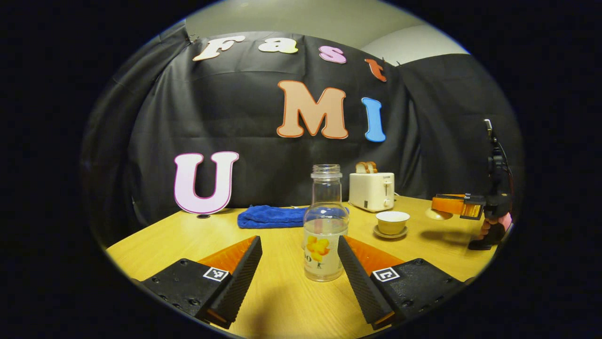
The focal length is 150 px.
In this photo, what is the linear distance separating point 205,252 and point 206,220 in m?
0.257

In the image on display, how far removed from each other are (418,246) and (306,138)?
65.8 cm

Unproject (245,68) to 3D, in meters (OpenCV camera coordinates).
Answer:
(-0.309, -0.638, 0.596)

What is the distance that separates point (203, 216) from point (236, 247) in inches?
19.46

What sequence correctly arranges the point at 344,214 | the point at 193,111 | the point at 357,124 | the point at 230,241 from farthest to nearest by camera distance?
the point at 357,124 → the point at 193,111 → the point at 230,241 → the point at 344,214

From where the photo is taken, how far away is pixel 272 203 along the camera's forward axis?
0.709 metres

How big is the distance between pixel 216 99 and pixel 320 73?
60.7cm

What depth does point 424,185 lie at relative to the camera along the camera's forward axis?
89.1 cm

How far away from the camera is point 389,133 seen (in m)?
0.868

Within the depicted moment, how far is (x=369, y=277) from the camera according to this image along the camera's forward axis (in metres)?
0.065

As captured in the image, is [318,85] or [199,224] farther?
[318,85]

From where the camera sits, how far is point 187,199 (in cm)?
49.9

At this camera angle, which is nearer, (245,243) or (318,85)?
(245,243)

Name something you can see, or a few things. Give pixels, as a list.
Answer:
- water bottle (325, 230)

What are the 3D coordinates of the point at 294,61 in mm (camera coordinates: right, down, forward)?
(-44, -739, 661)

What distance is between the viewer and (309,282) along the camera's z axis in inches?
6.46

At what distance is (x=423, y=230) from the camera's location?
27.8cm

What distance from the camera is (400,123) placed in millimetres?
871
